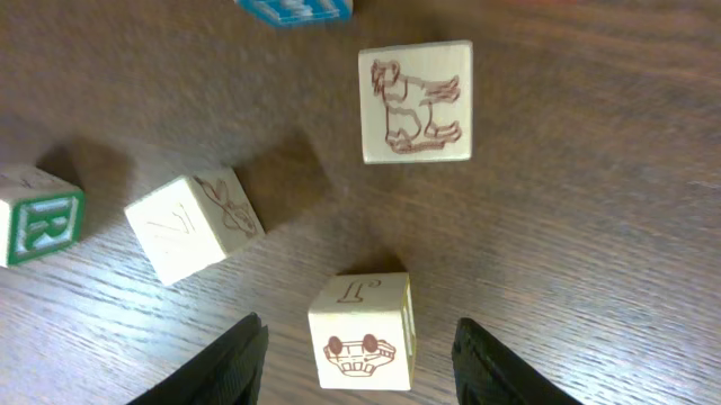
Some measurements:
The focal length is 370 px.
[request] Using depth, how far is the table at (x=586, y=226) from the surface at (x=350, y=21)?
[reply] Looks like 4.2 in.
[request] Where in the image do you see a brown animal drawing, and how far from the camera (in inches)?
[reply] (x=416, y=102), 3.9 in
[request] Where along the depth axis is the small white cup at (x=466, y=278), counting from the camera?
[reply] I can't tell, because I don't see any small white cup.
